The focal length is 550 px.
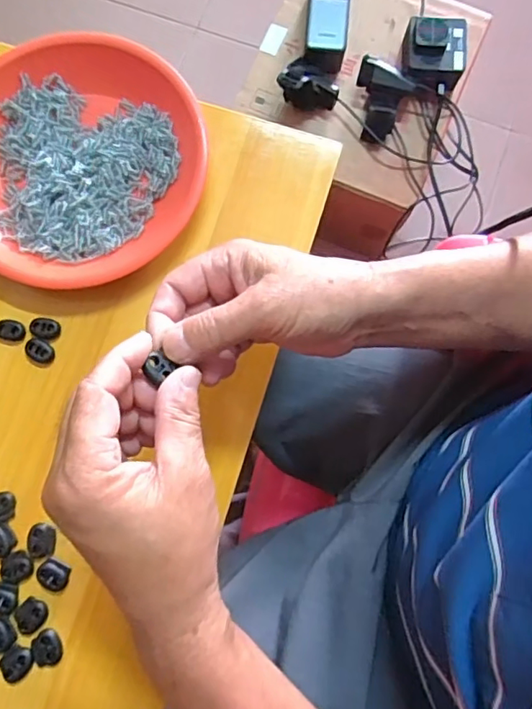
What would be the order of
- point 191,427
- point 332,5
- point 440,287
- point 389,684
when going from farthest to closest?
point 332,5 > point 389,684 > point 440,287 > point 191,427

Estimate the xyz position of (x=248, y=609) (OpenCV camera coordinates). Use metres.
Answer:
(-0.015, 0.211, 0.479)

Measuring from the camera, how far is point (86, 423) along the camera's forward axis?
25.6cm

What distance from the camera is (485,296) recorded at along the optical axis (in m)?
0.333

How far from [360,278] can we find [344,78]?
529 millimetres

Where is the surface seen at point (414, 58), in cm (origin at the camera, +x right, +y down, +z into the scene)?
(19.0, -37.9, 67.1)

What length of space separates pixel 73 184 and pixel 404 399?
315 millimetres

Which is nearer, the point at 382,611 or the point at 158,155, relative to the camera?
the point at 158,155

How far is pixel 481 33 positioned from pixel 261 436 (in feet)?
2.100

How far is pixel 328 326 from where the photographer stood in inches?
11.76

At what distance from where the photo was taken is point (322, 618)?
44.5 centimetres

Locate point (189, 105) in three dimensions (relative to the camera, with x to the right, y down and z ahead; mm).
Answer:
(-57, -186, 390)

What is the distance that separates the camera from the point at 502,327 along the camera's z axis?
0.349 meters

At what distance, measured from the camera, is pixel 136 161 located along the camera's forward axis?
399 millimetres

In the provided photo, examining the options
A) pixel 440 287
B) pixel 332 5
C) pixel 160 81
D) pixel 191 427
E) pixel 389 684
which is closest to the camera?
pixel 191 427

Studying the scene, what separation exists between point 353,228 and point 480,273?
0.497m

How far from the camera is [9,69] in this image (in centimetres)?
39.4

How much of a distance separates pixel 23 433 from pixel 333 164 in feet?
1.009

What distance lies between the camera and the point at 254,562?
502 mm

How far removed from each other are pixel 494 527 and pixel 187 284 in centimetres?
22.1

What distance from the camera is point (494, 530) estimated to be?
1.048ft

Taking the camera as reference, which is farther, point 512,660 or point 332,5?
point 332,5

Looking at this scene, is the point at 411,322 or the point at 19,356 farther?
the point at 19,356
